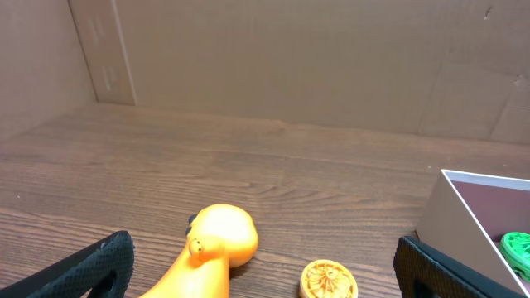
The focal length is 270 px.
Is the yellow disc within a radius of 30 centimeters around the gripper fingertips? Yes or no? Yes.
Is the green finned wheel toy seen at (514, 247) within a radius of 20 centimeters around the gripper fingertips? Yes or no? No.
Is the orange toy seen at (221, 242) within a radius of 20 centimeters around the gripper fingertips? Yes or no? Yes.
